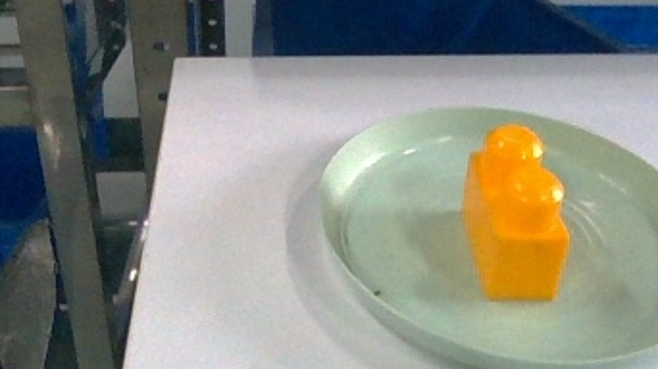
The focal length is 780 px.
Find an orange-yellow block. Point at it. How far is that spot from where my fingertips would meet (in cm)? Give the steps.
Where the fingertips would meet: pixel (363, 287), depth ≈ 10.0 cm
Orange-yellow block: pixel (512, 196), depth ≈ 32.2 cm
Forward = object depth - fingertip depth = 32.2 - 10.0 = 22.2 cm
Right of the fingertips ≈ 8.1 cm
Down from the fingertips ≈ 1.3 cm
Total distance = sqrt(forward^2 + right^2 + down^2) = sqrt(22.2^2 + 8.1^2 + 1.3^2) = 23.7 cm
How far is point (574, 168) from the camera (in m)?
0.418
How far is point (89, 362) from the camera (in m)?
0.813
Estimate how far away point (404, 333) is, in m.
0.311
